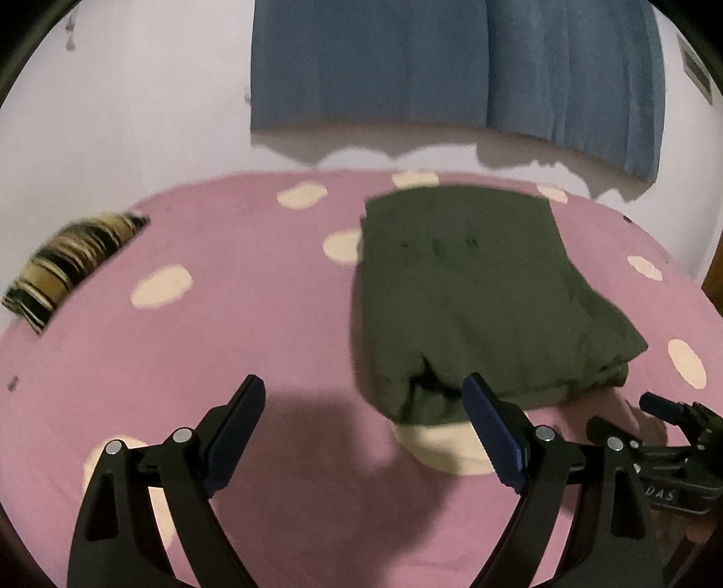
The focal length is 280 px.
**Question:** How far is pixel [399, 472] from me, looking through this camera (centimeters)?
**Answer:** 16.0 centimeters

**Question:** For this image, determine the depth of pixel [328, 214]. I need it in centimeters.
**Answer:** 44.7 centimeters

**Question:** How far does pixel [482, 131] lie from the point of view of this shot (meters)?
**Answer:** 0.667 meters

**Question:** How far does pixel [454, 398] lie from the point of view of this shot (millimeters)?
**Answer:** 191 millimeters

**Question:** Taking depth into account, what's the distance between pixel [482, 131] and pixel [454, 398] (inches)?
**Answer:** 32.0 inches

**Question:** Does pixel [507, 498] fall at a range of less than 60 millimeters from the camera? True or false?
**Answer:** false

